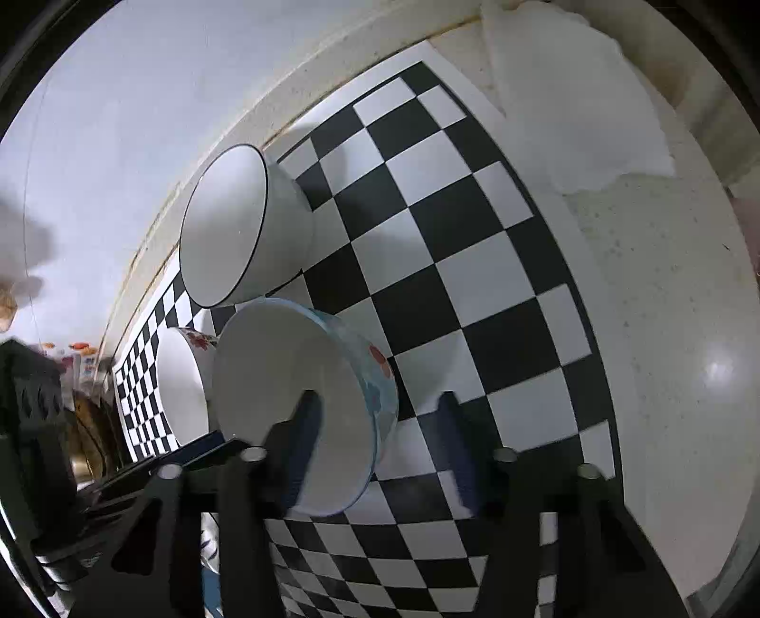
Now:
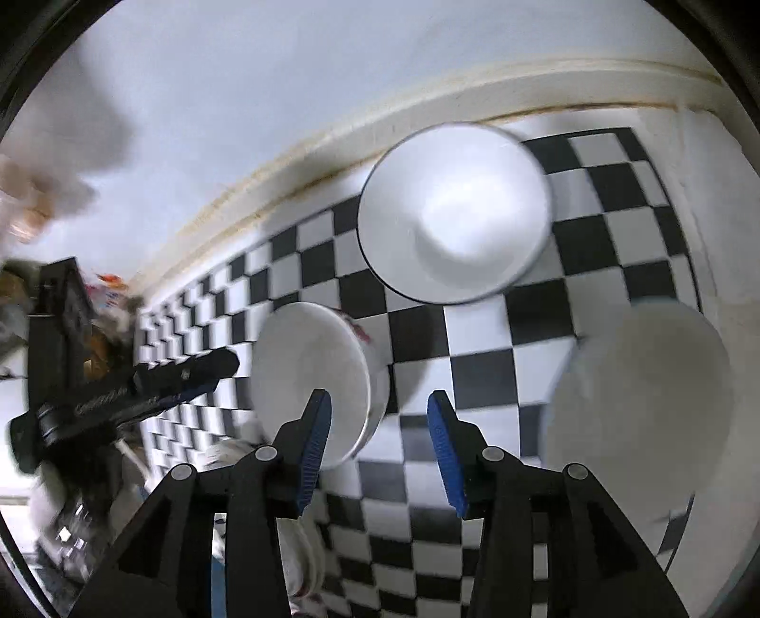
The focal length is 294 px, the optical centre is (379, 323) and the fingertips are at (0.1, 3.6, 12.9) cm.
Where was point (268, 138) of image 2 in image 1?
[138, 207]
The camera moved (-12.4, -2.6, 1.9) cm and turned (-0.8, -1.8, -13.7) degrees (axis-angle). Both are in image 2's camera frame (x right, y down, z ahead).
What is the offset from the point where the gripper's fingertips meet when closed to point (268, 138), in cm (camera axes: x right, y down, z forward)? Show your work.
In image 1: (138, 207)
Lens distortion: too large to triangulate
Depth ≈ 22.3 cm
Right of the camera ≈ -10.5 cm
Down from the camera ≈ -17.5 cm
Offset = (right, down, depth) - fingertips = (-10.5, -17.5, 22.3) - (0.1, 3.6, 12.9) = (-10.6, -21.1, 9.4) cm
If I closed now, would that point be between the fingertips? no
